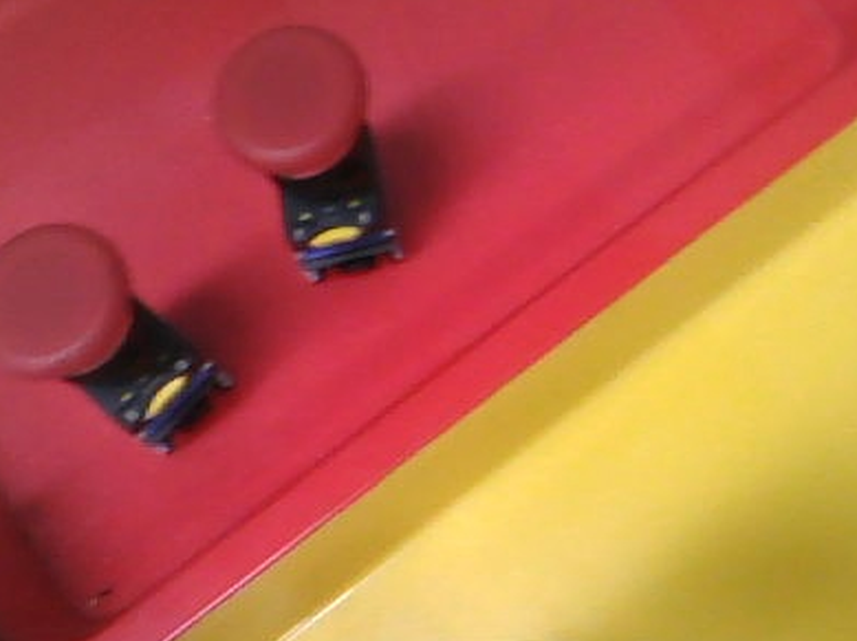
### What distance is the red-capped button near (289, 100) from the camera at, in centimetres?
26.7 centimetres

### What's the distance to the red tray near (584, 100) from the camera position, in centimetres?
34.0 centimetres

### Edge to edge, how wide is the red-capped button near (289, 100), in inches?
1.4 inches

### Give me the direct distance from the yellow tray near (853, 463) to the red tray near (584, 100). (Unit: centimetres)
13.8 centimetres

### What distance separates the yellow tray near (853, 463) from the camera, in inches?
11.9 inches

